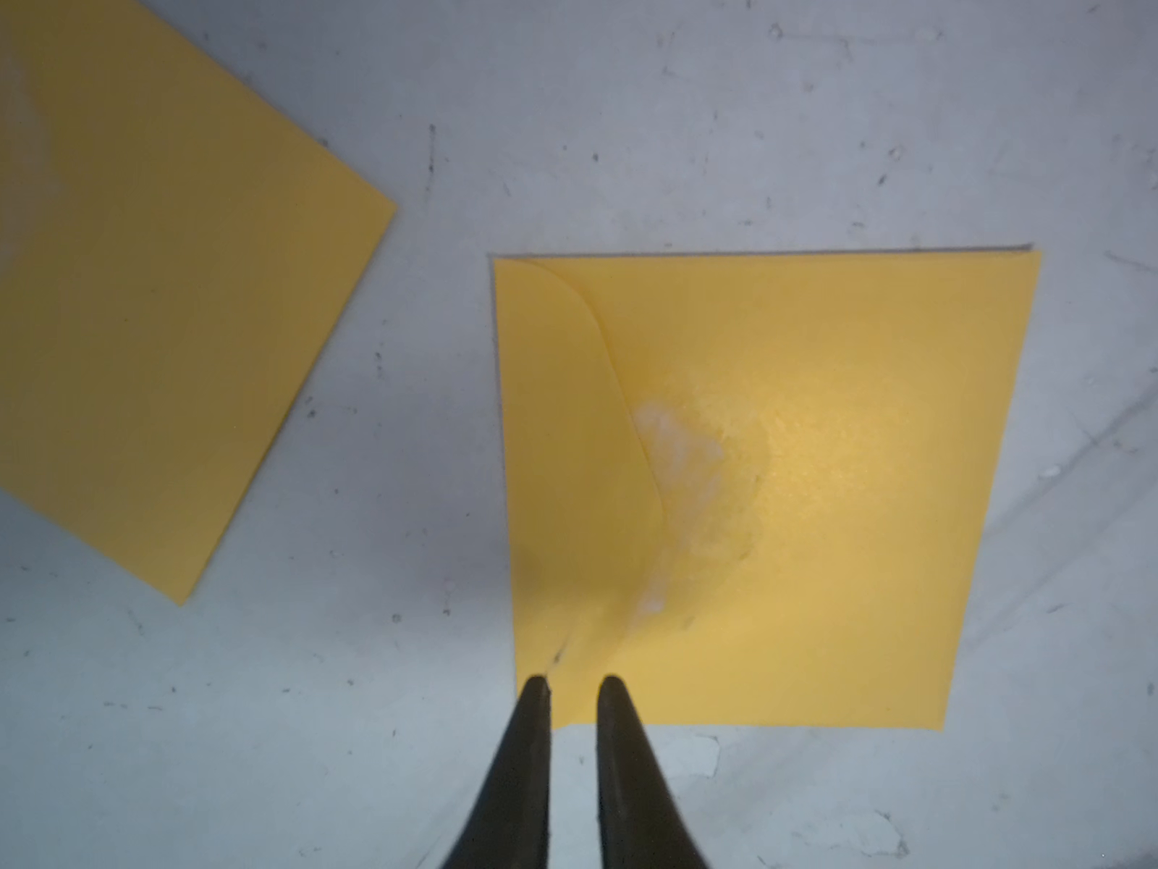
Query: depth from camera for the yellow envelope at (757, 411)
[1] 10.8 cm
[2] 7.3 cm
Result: [1]
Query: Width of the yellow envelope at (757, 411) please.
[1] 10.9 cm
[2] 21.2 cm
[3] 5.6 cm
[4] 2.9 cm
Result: [1]
